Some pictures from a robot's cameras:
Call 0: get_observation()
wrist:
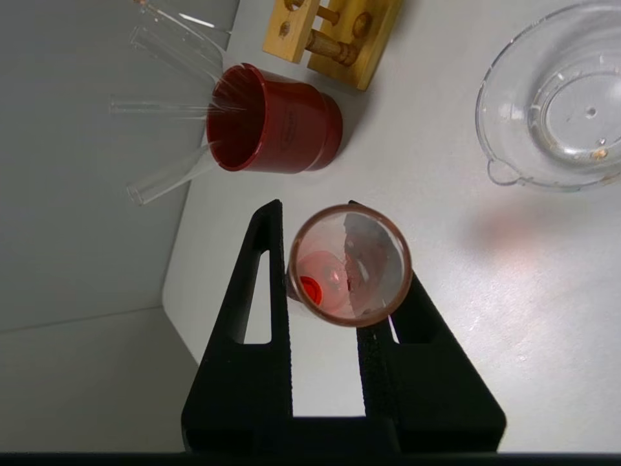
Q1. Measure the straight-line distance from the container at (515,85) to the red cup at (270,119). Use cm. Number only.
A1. 15.8

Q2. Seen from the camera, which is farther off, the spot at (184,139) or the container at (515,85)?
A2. spot at (184,139)

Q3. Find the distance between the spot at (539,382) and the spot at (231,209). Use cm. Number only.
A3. 34.1

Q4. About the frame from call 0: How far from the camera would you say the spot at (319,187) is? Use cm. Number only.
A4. 38.6

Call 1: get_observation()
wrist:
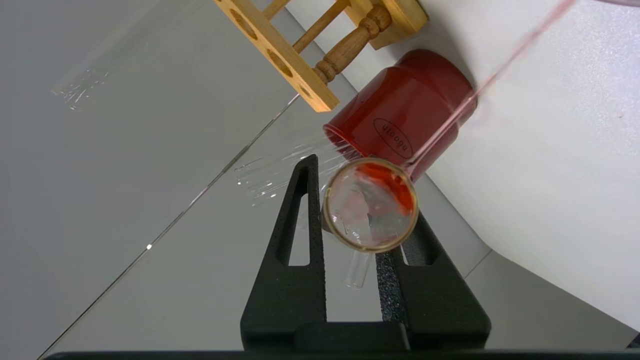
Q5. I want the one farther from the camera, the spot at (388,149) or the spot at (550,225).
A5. spot at (550,225)

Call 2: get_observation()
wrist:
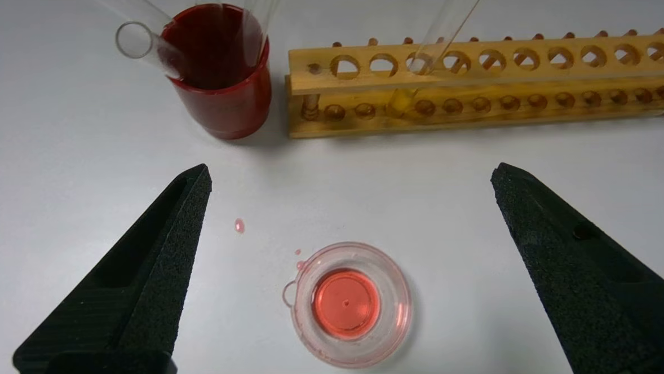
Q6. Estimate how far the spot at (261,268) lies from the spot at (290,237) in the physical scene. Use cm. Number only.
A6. 3.7

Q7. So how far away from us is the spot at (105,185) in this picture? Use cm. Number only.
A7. 32.1

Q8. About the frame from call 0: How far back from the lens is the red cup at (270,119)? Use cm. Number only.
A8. 29.5

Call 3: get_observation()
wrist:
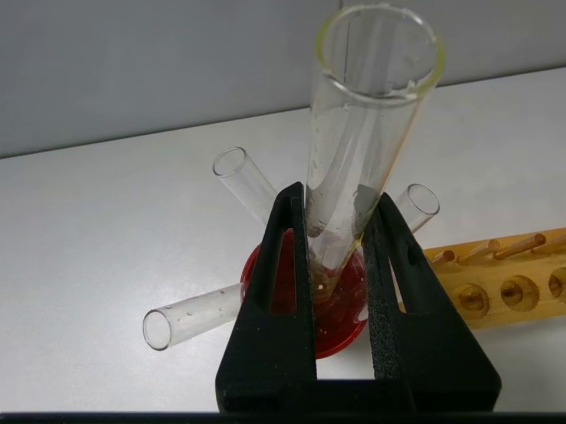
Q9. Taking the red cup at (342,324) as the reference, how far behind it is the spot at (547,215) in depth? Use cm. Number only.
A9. 8.7

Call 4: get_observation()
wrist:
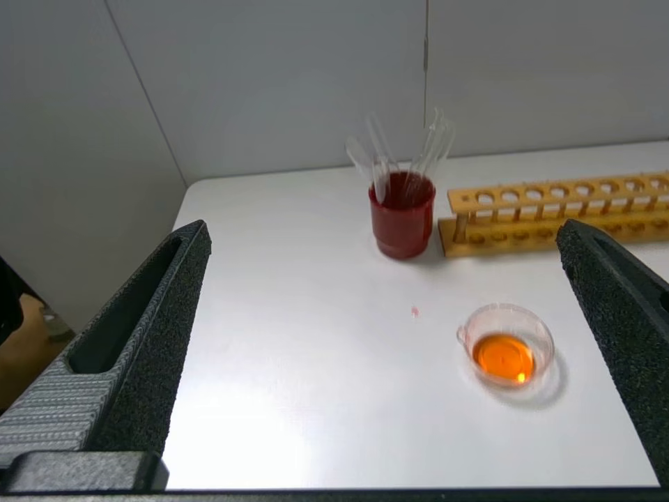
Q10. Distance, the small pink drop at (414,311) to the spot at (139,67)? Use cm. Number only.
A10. 51.0

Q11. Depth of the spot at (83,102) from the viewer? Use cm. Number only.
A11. 68.2

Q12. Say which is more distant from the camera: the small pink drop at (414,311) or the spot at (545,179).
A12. spot at (545,179)

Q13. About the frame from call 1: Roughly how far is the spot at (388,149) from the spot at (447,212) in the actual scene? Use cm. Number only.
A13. 34.2

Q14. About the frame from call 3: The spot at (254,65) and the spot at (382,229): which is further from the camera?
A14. spot at (254,65)

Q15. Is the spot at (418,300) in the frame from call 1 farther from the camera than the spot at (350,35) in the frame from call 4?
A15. No

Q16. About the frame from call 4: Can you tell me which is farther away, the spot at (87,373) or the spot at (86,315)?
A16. spot at (86,315)

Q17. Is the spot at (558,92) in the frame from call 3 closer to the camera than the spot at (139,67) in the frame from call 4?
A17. Yes

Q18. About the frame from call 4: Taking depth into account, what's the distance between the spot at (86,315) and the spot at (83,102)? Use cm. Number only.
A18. 58.3

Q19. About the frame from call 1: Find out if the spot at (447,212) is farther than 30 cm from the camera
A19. Yes

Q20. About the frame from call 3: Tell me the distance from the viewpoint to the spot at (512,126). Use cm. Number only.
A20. 34.3

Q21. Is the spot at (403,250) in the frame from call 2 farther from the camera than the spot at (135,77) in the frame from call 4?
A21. No

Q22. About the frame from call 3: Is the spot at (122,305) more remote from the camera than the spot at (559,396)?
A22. Yes

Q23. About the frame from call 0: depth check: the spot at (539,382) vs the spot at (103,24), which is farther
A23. spot at (103,24)

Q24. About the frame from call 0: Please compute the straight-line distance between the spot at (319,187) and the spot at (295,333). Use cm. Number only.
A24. 14.6

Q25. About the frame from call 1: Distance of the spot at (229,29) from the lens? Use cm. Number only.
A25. 37.7

